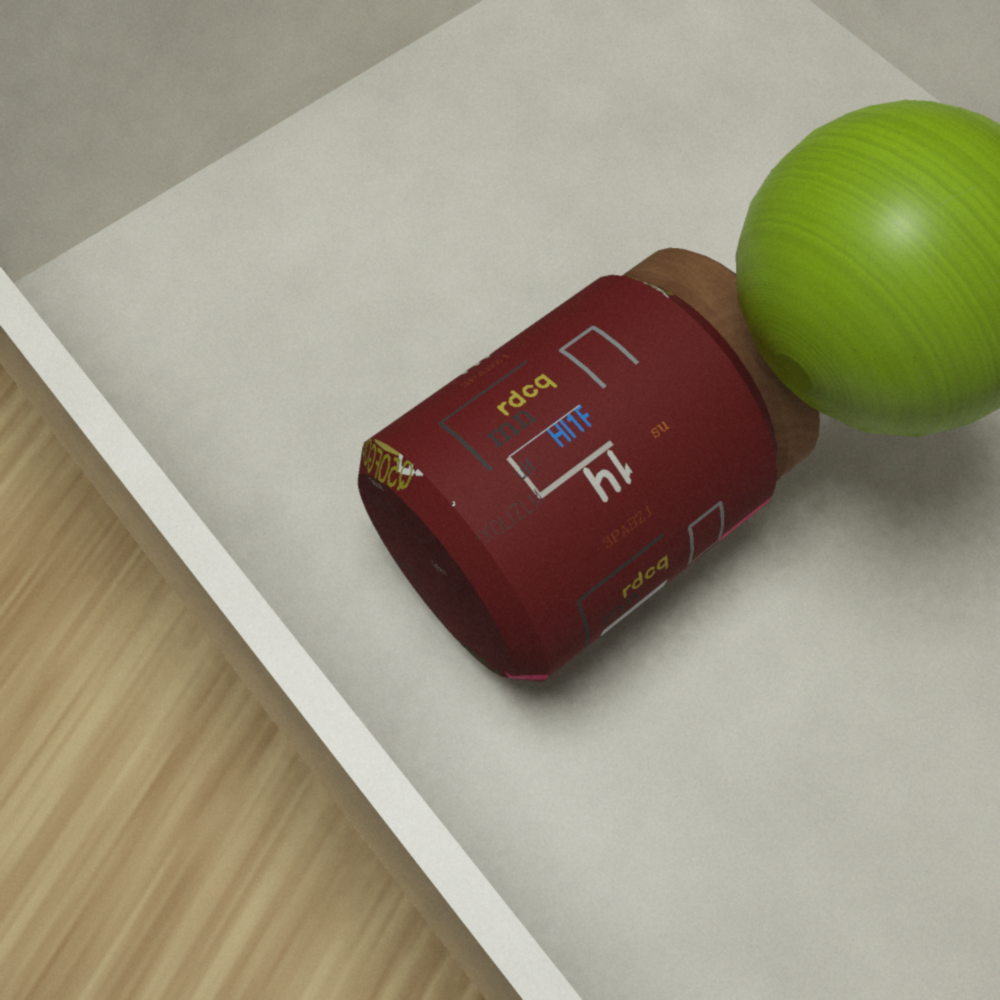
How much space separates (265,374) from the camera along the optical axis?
386 millimetres

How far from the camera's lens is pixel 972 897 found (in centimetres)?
31.8

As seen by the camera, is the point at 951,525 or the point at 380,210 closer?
the point at 951,525

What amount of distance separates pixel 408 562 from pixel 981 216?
0.159m

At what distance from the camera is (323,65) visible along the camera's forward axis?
423 mm

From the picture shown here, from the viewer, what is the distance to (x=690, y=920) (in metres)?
0.316

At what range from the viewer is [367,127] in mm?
427

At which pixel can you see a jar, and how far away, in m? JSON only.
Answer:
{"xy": [584, 463], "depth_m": 0.291}

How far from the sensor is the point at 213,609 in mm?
248

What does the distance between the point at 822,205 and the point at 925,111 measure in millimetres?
30

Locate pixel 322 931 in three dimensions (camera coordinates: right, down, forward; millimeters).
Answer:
(-44, 107, 319)

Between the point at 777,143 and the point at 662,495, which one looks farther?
the point at 777,143

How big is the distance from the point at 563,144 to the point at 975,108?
13.4cm

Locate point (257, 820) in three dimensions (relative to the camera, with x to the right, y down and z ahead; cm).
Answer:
(-6.2, 8.2, 33.1)

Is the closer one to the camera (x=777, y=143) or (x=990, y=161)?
(x=990, y=161)

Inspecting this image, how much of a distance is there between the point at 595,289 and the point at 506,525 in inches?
2.86

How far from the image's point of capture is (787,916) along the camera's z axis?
316mm

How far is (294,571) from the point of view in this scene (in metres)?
0.358
